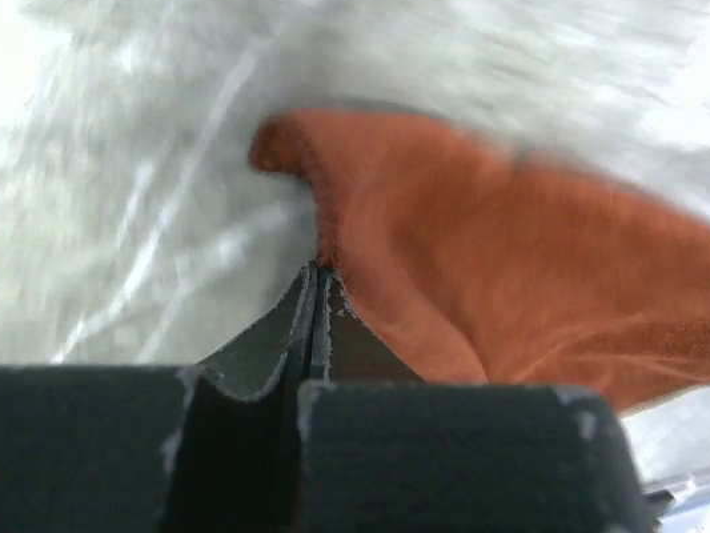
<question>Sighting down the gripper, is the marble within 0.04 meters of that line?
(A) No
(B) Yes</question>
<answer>(A)</answer>
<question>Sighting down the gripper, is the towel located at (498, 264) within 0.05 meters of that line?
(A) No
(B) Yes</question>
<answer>(A)</answer>
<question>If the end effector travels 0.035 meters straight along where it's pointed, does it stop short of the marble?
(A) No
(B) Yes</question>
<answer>(B)</answer>
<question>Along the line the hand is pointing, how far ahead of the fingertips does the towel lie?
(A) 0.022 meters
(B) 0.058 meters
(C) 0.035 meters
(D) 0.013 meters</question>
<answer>(B)</answer>
